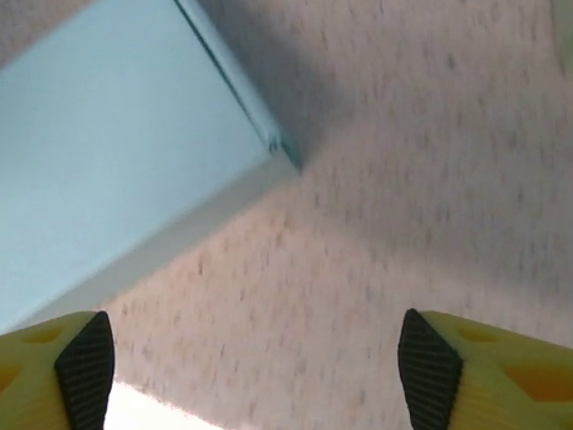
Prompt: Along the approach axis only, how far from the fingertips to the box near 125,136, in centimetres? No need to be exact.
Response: 11 cm.

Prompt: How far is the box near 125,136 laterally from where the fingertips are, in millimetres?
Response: 51 mm to the left.

